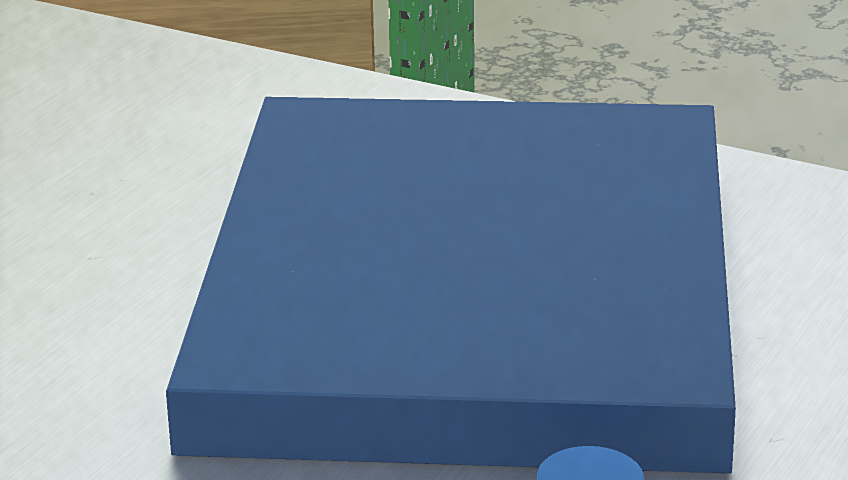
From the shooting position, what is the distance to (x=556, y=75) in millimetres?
3129

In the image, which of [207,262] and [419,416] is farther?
[207,262]

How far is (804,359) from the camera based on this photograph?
86.7 cm

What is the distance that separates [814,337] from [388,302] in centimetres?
16.8

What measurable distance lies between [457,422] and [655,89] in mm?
2320

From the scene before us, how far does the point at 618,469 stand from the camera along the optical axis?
2.441ft

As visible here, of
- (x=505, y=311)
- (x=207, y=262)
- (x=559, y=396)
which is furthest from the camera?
(x=207, y=262)

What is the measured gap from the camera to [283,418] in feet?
2.638

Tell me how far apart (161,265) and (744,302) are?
9.46 inches

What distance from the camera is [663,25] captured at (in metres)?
3.276

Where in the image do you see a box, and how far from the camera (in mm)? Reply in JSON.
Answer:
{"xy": [465, 288], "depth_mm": 862}

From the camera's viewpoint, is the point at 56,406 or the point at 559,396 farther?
the point at 56,406

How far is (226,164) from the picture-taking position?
1.022 meters

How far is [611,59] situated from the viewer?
10.411 ft

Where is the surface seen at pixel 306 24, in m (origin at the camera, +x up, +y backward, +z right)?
(0.252, -2.648, -0.137)

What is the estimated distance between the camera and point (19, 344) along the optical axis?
2.909 ft

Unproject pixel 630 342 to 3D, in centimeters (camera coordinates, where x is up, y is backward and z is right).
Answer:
(-3.7, -82.5, 7.5)

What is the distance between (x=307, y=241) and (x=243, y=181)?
60 millimetres
